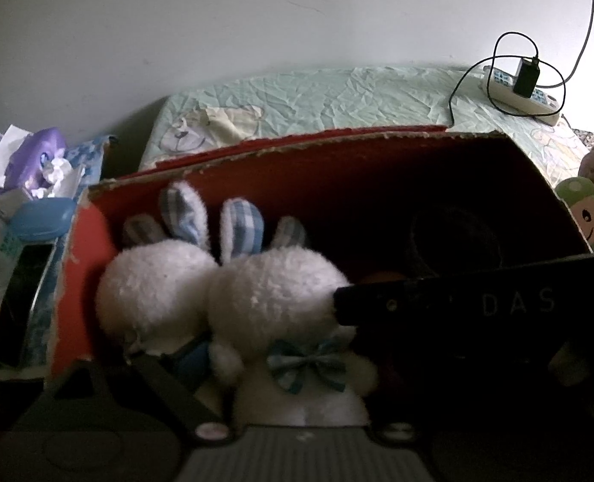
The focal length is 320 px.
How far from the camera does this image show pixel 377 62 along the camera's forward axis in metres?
0.52

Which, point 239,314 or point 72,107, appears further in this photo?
point 72,107

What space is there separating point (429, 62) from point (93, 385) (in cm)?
68.6

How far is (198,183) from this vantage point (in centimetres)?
17.7

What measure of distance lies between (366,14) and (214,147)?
0.36 metres

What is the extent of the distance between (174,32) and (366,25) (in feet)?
1.08

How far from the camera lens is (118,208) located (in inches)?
6.89

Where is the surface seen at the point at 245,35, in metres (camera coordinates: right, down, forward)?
(-0.089, -0.348, 0.448)

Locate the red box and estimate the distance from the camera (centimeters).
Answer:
(83, 276), 14.1 centimeters

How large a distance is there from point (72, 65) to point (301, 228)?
53.4 cm

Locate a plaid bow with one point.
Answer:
(305, 364)

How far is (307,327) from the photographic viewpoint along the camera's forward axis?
0.415ft

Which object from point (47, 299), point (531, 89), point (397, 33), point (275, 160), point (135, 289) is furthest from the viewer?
point (397, 33)

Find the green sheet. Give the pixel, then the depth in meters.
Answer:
(340, 96), 0.450 meters

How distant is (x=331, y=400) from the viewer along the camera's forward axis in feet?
0.36

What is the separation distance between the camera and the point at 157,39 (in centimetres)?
41.3

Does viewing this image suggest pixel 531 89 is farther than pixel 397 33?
No

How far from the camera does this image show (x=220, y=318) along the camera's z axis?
5.20 inches

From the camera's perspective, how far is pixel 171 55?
0.44 meters

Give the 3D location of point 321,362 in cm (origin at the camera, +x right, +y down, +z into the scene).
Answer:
(0.9, 4.7, 11.5)
